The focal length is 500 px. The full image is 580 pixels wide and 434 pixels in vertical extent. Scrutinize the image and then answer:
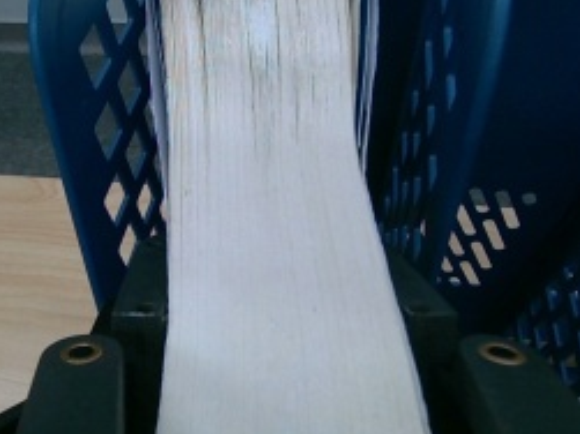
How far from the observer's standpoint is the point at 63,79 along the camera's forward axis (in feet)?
0.34

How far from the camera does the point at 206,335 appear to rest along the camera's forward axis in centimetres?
7.5

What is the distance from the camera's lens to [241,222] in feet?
0.29

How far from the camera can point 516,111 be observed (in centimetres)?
19.9

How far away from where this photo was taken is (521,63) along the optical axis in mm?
184

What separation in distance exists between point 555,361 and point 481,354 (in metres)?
0.19

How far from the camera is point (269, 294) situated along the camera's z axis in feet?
0.26

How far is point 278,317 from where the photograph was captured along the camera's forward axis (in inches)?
3.07

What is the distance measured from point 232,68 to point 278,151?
27 millimetres

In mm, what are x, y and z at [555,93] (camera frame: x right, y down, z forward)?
(91, -43, 191)

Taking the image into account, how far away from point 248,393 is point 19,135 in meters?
1.44

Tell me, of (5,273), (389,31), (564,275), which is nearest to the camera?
(389,31)

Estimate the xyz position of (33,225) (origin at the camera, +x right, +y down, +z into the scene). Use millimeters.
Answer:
(-211, 6, 388)

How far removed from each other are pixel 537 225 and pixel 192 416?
0.22 m

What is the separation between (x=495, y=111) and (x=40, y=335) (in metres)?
0.31

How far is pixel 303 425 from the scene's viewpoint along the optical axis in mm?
68

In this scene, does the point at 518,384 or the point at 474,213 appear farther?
the point at 474,213

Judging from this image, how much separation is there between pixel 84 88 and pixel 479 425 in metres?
0.10

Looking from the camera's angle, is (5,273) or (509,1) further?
(5,273)

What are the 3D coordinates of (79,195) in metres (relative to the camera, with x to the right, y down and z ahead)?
(-0.050, -0.005, 0.114)

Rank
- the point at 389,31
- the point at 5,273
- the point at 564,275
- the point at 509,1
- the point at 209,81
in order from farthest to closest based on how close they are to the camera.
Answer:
the point at 5,273, the point at 564,275, the point at 389,31, the point at 209,81, the point at 509,1

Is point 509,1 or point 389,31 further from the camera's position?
point 389,31

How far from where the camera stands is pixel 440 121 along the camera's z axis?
0.399 ft
